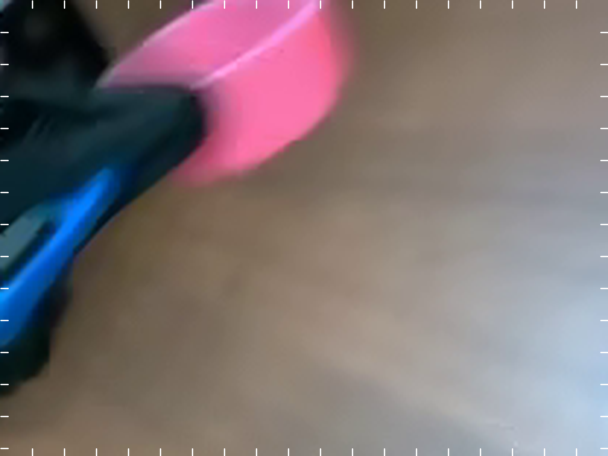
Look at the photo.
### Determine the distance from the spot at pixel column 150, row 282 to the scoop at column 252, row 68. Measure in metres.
Approximately 0.662 m.

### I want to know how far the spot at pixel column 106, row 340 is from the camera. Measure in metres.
It's roughly 0.872 m from the lens.

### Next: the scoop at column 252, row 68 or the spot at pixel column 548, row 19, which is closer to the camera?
The scoop at column 252, row 68, by the look of it.

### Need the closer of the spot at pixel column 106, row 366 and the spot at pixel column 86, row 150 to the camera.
Should be the spot at pixel column 86, row 150.

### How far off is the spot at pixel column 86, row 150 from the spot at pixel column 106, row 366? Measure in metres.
Looks like 0.651 m.

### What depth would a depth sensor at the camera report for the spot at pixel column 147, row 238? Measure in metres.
Approximately 0.925 m.

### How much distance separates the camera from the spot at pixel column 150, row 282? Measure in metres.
0.872 m.

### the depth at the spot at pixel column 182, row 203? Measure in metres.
About 0.912 m.

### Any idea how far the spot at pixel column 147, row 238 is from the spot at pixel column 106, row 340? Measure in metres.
roughly 0.113 m

